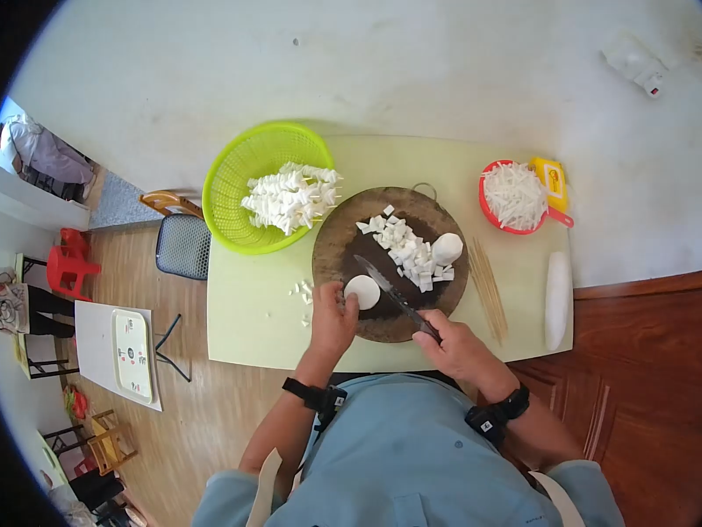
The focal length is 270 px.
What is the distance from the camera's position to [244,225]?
611mm

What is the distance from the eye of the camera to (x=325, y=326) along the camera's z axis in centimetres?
41.6

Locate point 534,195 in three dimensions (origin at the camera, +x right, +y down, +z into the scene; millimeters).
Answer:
(385, -146, 465)

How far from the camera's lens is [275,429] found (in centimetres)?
32.5

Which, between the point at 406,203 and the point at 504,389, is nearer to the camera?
the point at 504,389

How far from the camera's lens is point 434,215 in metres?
0.571

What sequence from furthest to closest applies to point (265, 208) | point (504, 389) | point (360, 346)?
point (360, 346) > point (265, 208) > point (504, 389)

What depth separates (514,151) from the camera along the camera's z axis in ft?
1.932

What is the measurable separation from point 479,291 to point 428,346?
0.978 feet

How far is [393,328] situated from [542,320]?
0.381 metres

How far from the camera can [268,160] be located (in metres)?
0.632

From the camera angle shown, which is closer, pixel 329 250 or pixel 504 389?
pixel 504 389

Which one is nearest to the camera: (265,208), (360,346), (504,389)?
(504,389)

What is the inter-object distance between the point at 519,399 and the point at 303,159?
0.657 meters

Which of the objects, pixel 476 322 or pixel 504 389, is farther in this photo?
pixel 476 322

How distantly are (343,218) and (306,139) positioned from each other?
0.210m

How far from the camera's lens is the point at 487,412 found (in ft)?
0.974

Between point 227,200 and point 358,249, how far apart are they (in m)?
0.348

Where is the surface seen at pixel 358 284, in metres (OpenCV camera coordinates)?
(0.014, 0.035, 0.466)

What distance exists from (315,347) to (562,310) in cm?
56.1

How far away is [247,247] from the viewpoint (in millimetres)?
538

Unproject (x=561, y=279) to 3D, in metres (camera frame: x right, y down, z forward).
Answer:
(0.503, 0.041, 0.507)

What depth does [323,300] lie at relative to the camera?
430 mm
